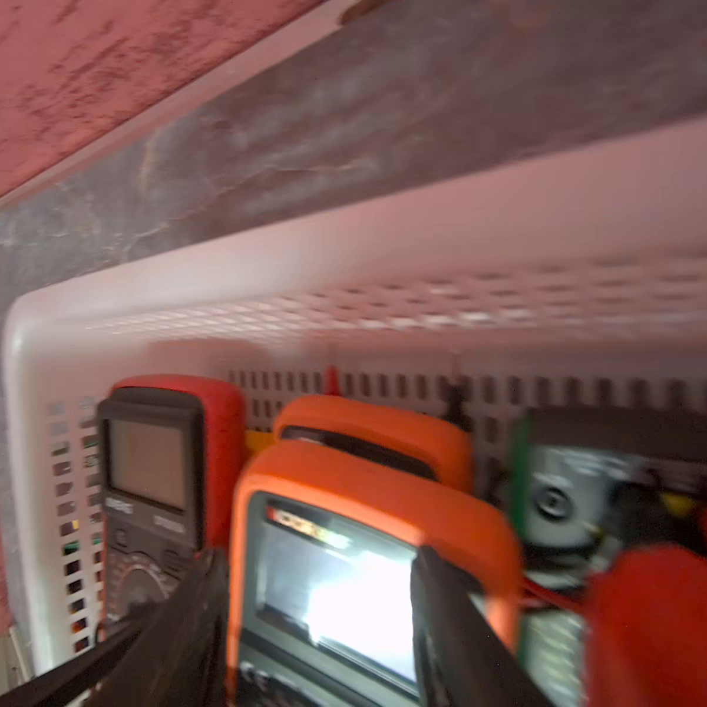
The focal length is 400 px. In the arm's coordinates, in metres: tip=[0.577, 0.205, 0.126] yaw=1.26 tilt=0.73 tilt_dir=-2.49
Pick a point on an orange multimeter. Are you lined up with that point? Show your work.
Orange multimeter: pixel (366, 484)
Spot straight below the gripper: (350, 542)
Offset right in the picture ≈ 0.000 m
Offset up in the picture ≈ 0.013 m
Picture right, in the arm's axes = (cos(yaw), sin(yaw)) = (cos(1.26), sin(1.26)) = (0.306, 0.952)
Picture up, in the arm's axes = (-sin(yaw), cos(yaw)) = (-0.952, 0.306)
Move = offset right × picture right + offset up × picture up = 0.000 × (0.306, 0.952) + 0.013 × (-0.952, 0.306) = (-0.012, 0.004) m
Target = tip + move = (0.577, 0.205) + (-0.012, 0.004) = (0.565, 0.209) m
Distance to move = √((-0.012)² + 0.004²) = 0.013 m
Lined up (within 0.02 m)? 0.013 < 0.02, so yes
